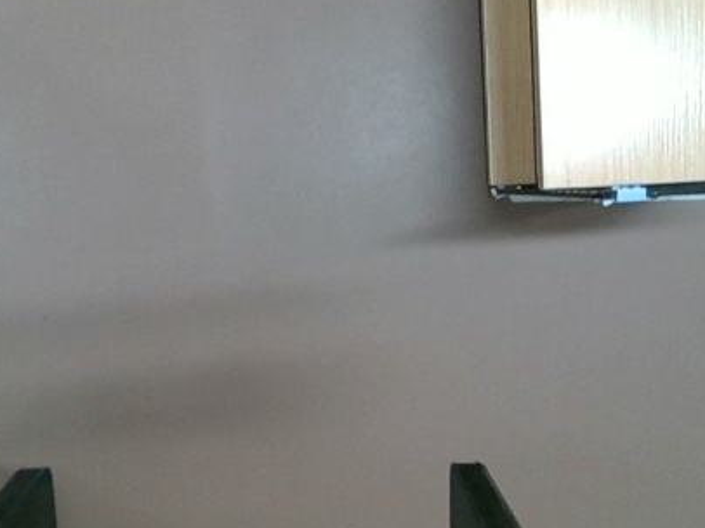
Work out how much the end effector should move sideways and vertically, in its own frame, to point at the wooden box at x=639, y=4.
Right 233 mm; up 166 mm.
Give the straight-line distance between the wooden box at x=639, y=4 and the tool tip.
~423 mm.
